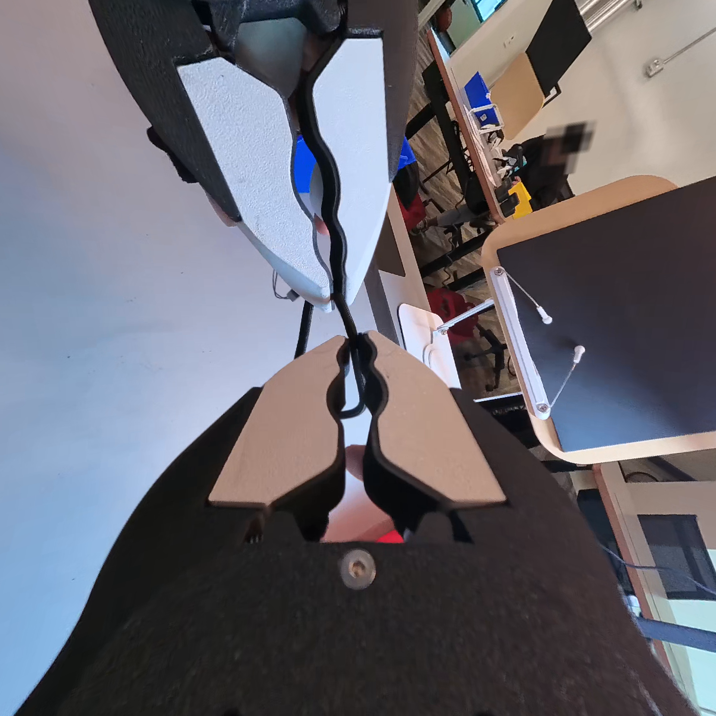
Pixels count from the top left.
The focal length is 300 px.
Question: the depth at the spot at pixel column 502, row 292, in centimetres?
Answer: It's about 40.9 centimetres away.

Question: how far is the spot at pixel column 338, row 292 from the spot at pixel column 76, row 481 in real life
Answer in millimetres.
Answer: That's roughly 192 millimetres.

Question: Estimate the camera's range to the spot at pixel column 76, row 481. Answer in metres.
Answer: Maybe 0.177 metres.

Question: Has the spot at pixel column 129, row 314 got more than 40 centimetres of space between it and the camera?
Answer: No

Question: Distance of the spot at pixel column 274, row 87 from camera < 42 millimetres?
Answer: No

